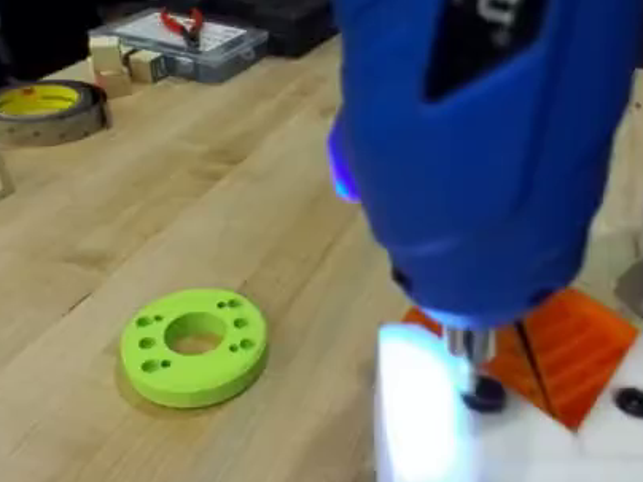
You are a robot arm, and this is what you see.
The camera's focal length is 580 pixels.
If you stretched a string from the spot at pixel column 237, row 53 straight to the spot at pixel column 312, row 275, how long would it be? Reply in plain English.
The distance separating the spot at pixel column 237, row 53 and the spot at pixel column 312, row 275 is roughly 41.4 centimetres.

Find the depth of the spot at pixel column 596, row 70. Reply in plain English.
The spot at pixel column 596, row 70 has a depth from the camera of 7.3 centimetres.

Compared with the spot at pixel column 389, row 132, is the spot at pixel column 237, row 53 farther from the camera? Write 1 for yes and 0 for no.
1

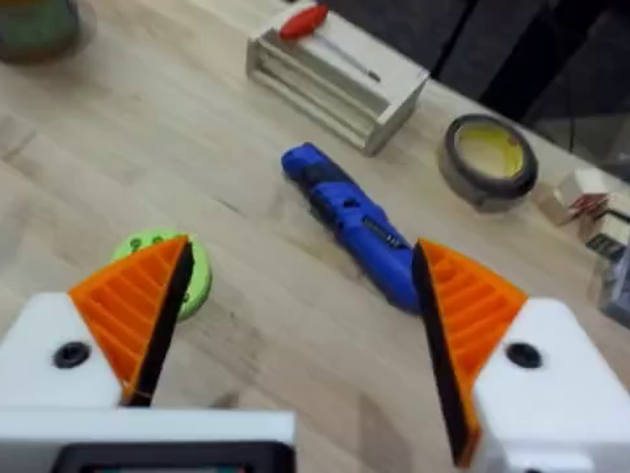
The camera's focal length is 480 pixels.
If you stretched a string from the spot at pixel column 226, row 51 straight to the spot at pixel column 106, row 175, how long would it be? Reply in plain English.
The distance separating the spot at pixel column 226, row 51 and the spot at pixel column 106, row 175 is roughly 22.7 centimetres.

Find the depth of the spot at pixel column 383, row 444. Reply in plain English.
The spot at pixel column 383, row 444 has a depth from the camera of 41.1 centimetres.

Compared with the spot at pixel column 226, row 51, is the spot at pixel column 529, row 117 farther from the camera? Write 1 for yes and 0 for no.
1

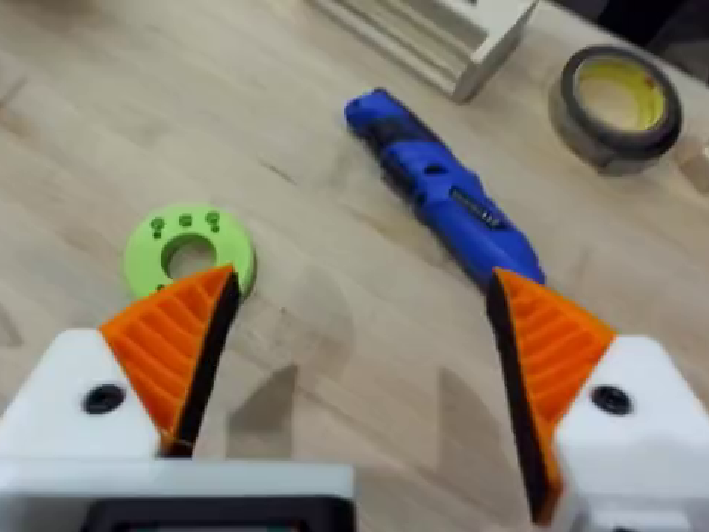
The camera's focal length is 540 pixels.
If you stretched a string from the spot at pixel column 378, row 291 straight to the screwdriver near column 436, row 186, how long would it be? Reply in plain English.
The distance separating the spot at pixel column 378, row 291 and the screwdriver near column 436, row 186 is roughly 8.9 centimetres.

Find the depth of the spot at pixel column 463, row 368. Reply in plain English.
The spot at pixel column 463, row 368 has a depth from the camera of 39.5 centimetres.

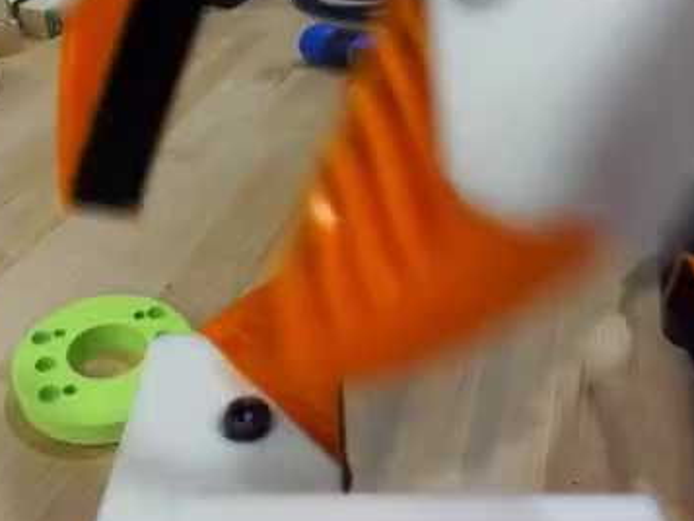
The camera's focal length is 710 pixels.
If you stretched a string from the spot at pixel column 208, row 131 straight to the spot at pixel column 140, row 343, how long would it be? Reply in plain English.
The distance separating the spot at pixel column 208, row 131 and the spot at pixel column 140, row 343 is roughly 25.3 centimetres.

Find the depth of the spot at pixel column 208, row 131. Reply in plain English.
The spot at pixel column 208, row 131 has a depth from the camera of 57.3 centimetres.

